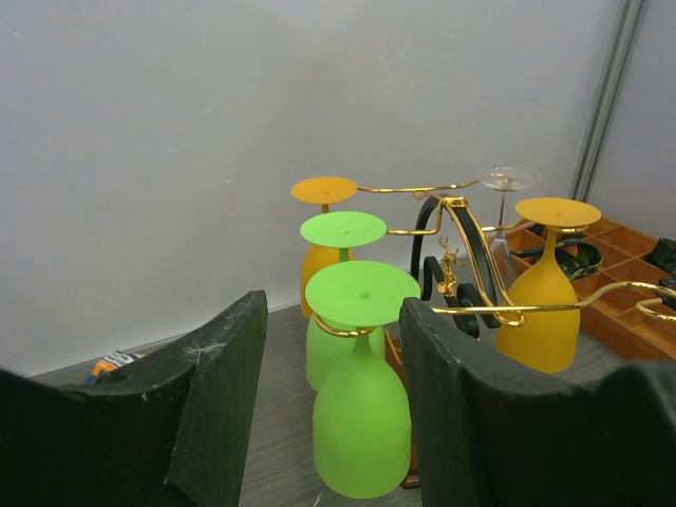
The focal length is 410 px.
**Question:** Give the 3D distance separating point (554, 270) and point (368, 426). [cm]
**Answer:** 25.7

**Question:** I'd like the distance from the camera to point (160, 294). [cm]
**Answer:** 63.8

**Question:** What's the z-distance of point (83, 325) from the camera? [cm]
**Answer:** 61.6

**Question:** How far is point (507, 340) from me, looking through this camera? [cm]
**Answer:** 44.2

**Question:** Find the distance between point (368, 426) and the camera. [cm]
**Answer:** 28.7

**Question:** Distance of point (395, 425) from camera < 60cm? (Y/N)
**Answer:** Y

